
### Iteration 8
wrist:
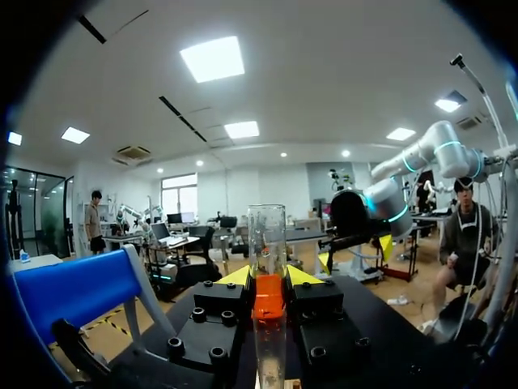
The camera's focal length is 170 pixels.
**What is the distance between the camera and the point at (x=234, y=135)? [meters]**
I'd say 3.27 m.

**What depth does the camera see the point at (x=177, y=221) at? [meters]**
Looks like 5.25 m.

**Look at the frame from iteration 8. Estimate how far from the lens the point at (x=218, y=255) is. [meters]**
I'd say 3.31 m.

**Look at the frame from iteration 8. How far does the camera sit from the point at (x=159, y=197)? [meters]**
Depth: 5.27 m.


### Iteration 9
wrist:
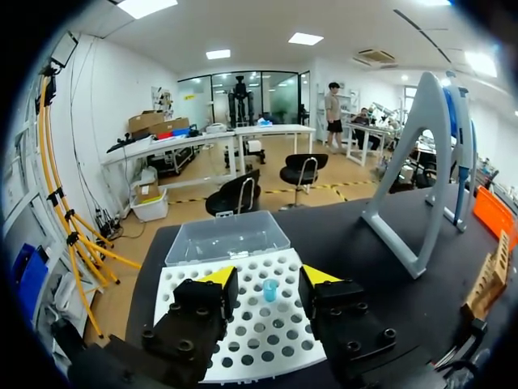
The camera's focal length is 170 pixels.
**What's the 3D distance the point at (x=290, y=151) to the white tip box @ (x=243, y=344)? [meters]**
About 3.80 m.


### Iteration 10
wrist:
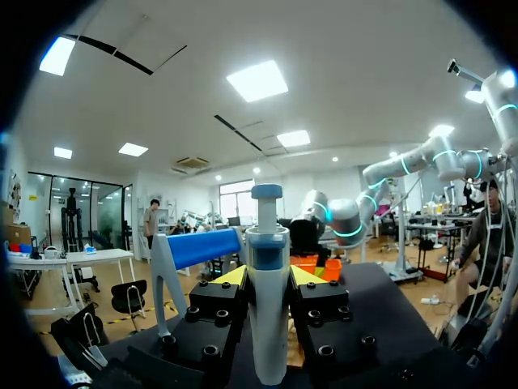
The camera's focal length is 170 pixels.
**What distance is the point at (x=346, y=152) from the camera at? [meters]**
Estimated at 4.02 m.

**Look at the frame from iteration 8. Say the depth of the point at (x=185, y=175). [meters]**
Around 5.31 m.

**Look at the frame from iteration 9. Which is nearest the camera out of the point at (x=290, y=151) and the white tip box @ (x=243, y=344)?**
Closer: the white tip box @ (x=243, y=344)

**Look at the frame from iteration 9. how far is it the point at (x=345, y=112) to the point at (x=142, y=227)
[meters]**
Around 5.07 m, point to point.

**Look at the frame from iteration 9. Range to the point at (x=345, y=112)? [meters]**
3.92 m, roughly.

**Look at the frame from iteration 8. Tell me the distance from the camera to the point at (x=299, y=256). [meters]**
Its depth is about 3.58 m.

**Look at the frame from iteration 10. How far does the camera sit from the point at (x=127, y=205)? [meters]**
Roughly 4.30 m from the viewpoint.

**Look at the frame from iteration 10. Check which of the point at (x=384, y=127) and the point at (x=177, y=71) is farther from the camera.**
That would be the point at (x=384, y=127).

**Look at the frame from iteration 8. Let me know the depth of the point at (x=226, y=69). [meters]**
About 1.43 m from the camera.

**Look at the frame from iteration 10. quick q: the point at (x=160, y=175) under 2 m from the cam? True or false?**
False

